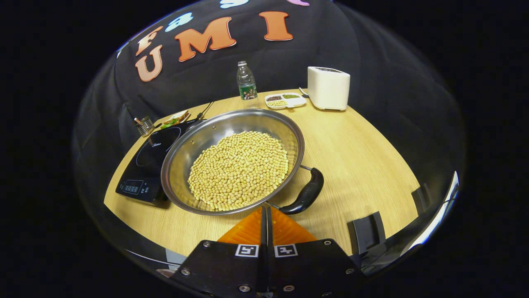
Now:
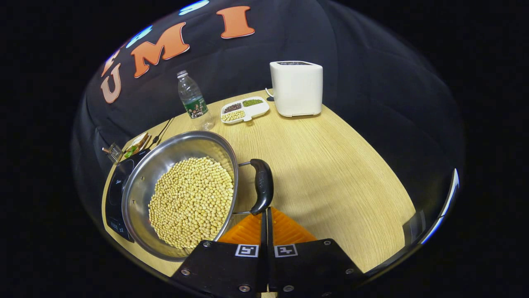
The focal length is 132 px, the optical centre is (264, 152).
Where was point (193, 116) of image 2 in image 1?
[245, 98]
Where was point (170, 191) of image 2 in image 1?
[222, 151]
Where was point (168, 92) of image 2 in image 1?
[211, 79]
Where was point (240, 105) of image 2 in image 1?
[280, 97]
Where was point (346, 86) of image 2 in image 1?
[366, 94]
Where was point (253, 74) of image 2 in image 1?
[290, 74]
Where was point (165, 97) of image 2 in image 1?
[207, 83]
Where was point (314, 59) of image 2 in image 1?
[341, 67]
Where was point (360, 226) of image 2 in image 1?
[375, 182]
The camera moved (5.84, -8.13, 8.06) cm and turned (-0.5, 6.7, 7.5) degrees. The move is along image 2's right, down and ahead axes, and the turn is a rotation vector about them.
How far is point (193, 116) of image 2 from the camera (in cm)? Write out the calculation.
Match in image 1: (245, 98)
Lens distortion: too large to triangulate
Depth ≈ 31.3 cm
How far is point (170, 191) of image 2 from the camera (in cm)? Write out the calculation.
Match in image 1: (222, 151)
Lens distortion: too large to triangulate
Depth ≈ 21.1 cm
